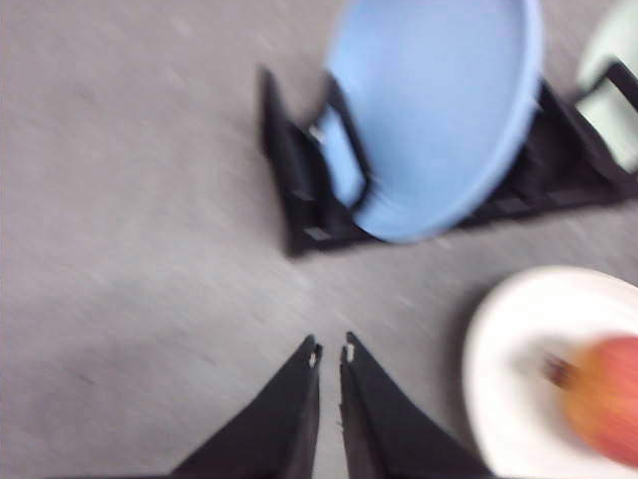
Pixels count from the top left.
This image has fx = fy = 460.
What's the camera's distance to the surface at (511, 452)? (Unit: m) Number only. 0.293
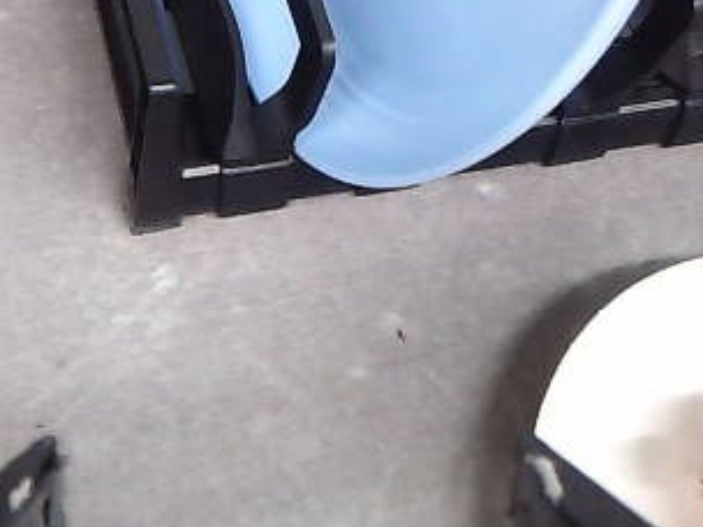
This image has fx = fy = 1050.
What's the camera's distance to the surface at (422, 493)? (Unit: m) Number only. 0.330
